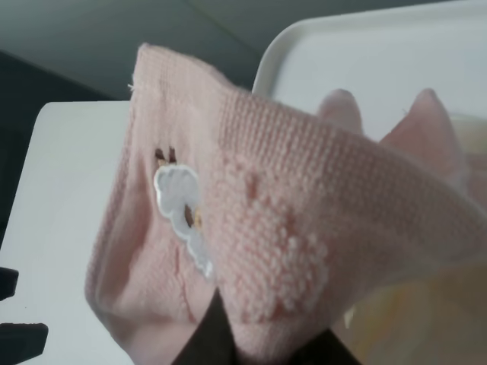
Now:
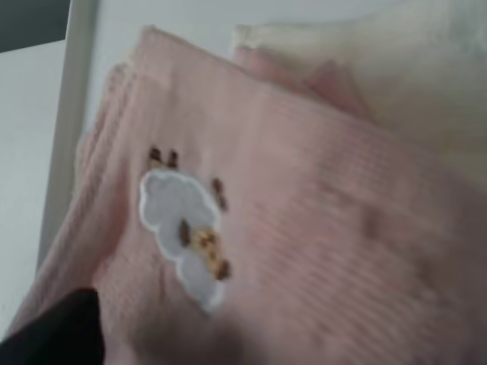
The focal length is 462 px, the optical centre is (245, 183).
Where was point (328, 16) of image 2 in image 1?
out of view
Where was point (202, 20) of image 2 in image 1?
[380, 94]
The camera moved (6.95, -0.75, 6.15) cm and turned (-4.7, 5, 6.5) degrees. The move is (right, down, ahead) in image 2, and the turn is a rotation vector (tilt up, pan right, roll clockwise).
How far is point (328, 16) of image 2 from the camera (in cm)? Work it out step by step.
Same point in image 1: out of view, so can't triangulate
Depth by eye ≈ 18.4 cm
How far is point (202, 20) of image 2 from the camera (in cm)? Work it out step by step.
Same point in image 1: (380, 94)
Lens distortion: small
With the camera's turn undone = (380, 94) rotated by (4.7, -5, -6.5) degrees = (327, 44)
Parallax in x = 327 - 202 = 125 px
Pixels from centre = 327 - 245 = 82 px
Depth = (focal length * move right - pixels from centre * move ahead) / parallax = (462 * 6.95 - 82 * 6.15) / 125 = (3210.9 - 504.3) / 125 = 2706.6 / 125 = 21.7 cm
